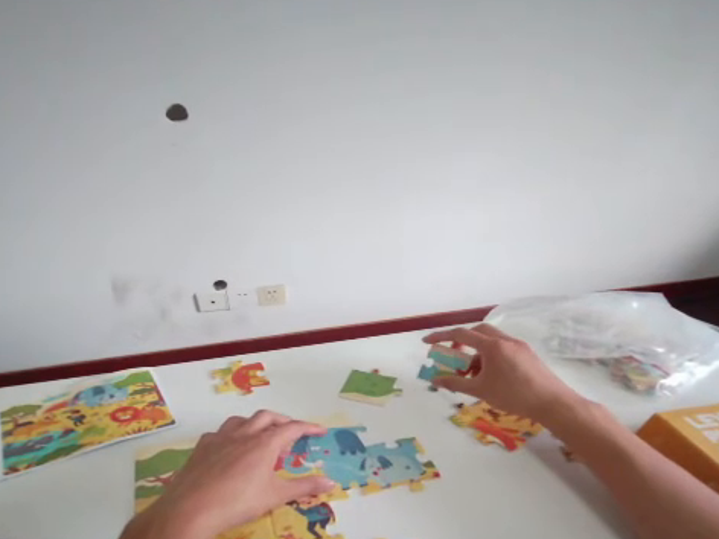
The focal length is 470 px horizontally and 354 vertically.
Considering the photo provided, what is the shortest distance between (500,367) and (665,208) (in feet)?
5.699

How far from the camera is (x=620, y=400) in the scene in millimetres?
499

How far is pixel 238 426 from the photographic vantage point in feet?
1.236

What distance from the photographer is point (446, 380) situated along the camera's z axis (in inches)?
18.55

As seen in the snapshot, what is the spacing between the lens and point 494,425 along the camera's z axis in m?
0.440

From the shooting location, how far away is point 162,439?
16.04 inches

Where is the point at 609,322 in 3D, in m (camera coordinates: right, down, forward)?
(0.303, 0.091, 0.590)

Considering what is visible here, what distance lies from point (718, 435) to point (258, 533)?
1.283 ft

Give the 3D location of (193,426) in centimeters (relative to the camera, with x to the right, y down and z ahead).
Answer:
(-16.6, 20.5, 42.9)

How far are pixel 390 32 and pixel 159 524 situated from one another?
1.507m

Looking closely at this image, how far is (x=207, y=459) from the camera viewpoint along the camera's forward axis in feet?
1.008

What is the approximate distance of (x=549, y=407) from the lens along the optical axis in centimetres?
38.2

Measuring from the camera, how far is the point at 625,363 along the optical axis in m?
0.544

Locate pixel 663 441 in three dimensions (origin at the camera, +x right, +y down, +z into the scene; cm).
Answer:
(26.0, 19.4, 38.5)

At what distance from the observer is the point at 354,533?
0.317 meters

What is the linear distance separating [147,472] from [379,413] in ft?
0.762
